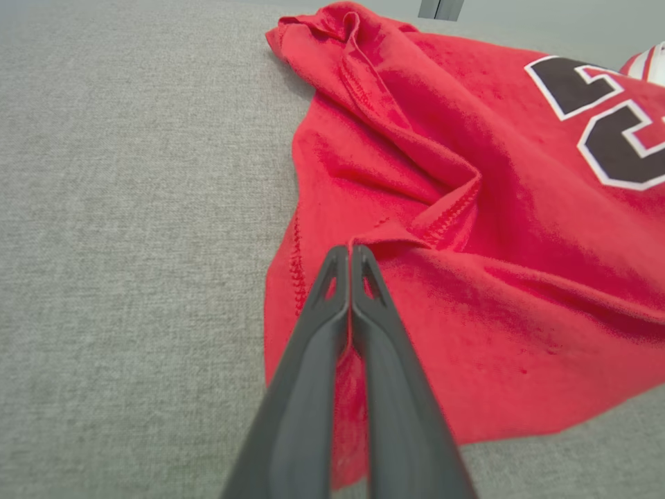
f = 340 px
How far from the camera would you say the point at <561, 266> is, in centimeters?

11.7 cm, roughly.

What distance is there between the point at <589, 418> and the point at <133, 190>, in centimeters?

It comes to 19.9 cm.

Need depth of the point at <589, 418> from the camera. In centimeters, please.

Around 11.4 cm.

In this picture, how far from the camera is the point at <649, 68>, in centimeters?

22.1 cm, roughly.

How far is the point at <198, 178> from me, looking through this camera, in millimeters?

Maybe 153 mm.

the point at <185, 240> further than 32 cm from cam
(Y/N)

N

